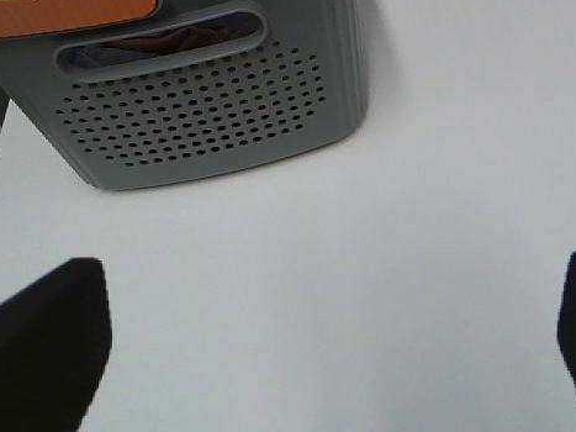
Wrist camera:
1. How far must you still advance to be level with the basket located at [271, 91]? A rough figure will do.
Approx. 282mm.
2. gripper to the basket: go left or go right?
Left.
